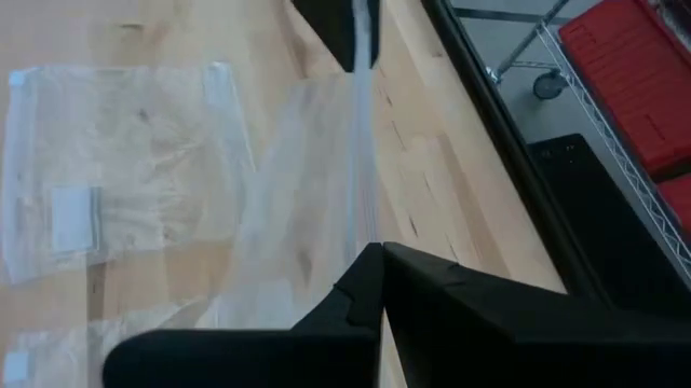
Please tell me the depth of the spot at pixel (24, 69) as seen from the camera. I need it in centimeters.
25.7 cm
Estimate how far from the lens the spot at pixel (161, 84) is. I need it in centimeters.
28.3 cm
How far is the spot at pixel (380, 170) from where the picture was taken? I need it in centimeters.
30.5 cm
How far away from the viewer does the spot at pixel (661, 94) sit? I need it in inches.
36.7 in
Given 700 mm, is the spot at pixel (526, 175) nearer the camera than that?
yes
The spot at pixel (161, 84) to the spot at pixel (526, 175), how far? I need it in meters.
0.335 m
